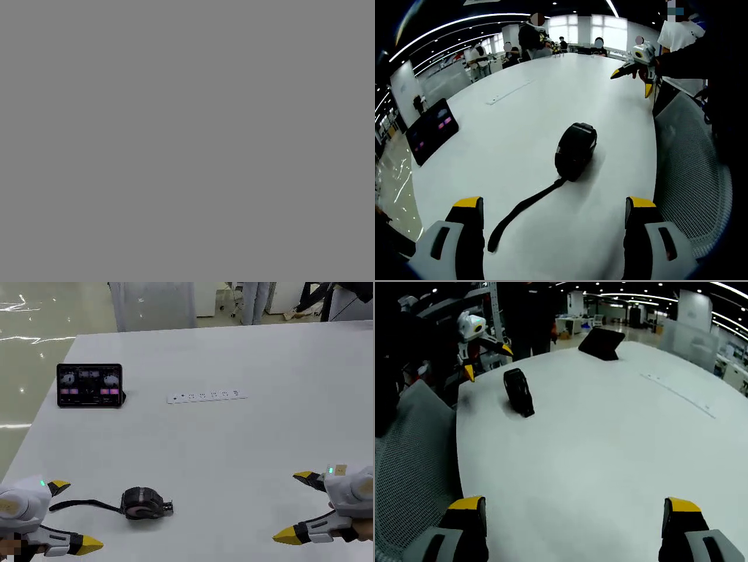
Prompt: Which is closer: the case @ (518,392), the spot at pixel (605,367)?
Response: the case @ (518,392)

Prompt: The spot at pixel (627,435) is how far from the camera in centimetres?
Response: 25.2 centimetres

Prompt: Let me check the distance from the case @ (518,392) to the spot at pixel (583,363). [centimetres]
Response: 28.6 centimetres

